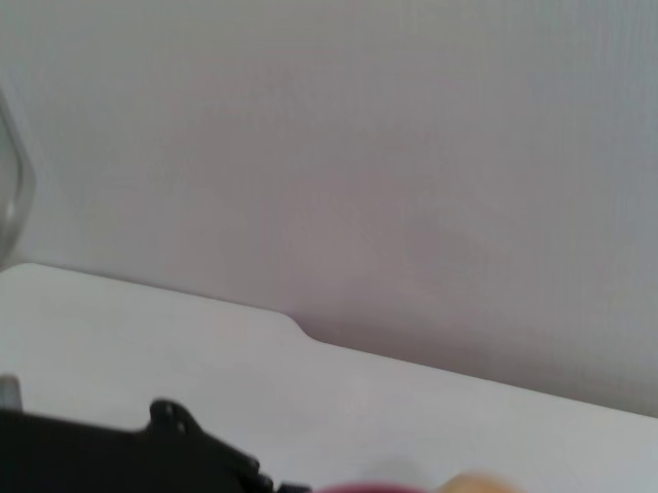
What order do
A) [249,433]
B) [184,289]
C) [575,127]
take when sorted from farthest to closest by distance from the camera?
[184,289]
[249,433]
[575,127]

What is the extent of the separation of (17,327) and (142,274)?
118mm

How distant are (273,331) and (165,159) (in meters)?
0.172

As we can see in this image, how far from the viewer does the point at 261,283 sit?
0.547m

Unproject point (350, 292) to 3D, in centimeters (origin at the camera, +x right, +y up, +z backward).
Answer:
(1.2, -3.7, -51.4)

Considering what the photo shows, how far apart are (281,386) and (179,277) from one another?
0.526 feet

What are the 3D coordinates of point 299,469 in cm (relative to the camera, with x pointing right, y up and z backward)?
(-2.5, -15.6, -43.9)

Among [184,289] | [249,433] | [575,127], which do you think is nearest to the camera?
[575,127]

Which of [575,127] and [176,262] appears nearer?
[575,127]

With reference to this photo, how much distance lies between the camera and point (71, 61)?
47.1 cm

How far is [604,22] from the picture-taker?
0.322m

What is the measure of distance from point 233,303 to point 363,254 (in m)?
0.160

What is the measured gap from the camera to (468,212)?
423mm

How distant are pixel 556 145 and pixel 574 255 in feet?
0.278

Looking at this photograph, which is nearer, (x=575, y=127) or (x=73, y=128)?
(x=575, y=127)

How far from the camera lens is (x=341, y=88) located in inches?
15.67

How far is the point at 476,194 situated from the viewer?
0.411 meters

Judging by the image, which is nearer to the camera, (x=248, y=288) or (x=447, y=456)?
(x=447, y=456)

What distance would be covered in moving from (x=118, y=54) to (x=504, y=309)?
0.337m

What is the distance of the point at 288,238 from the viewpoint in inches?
19.72

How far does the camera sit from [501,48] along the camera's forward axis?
0.347 m

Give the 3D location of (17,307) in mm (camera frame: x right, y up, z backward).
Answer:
(-306, -58, -606)

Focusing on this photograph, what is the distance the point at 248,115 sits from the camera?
1.442 feet
